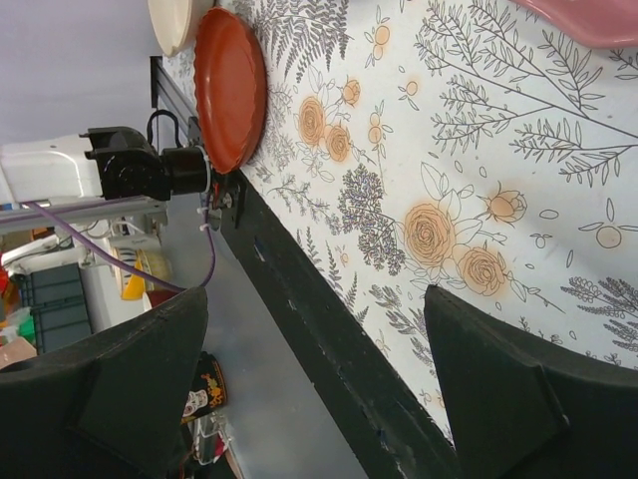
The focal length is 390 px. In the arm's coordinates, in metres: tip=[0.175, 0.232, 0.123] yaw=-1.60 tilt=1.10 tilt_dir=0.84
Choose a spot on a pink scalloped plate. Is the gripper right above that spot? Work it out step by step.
Pink scalloped plate: pixel (599, 24)
Where the gripper would land: (490, 250)
Gap right in the picture ~ 0.045 m
Gap up in the picture ~ 0.095 m
Picture right, in the arm's axes = (cos(yaw), sin(yaw)) = (cos(-1.60), sin(-1.60)) = (-0.029, -1.000)
Picture up, in the arm's axes = (-sin(yaw), cos(yaw)) = (1.000, -0.029)
Move = gap right * picture right + gap up * picture up = 0.045 * (-0.029, -1.000) + 0.095 * (1.000, -0.029) = (0.094, -0.048) m
Goal = tip + move = (0.175, 0.232) + (0.094, -0.048) = (0.269, 0.184) m
Distance to move = sqrt(0.094**2 + (-0.048)**2) = 0.106 m
Lined up (within 0.02 m)? 0.106 >= 0.02, so no
